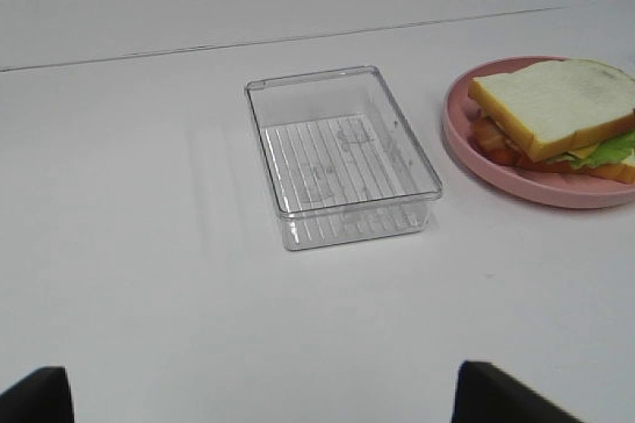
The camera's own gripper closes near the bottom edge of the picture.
sideways offset of the plate at 550,188 from fingertips - 24.4 cm to the right
fingertips to the plate at 550,188 along approach axis - 35.8 cm
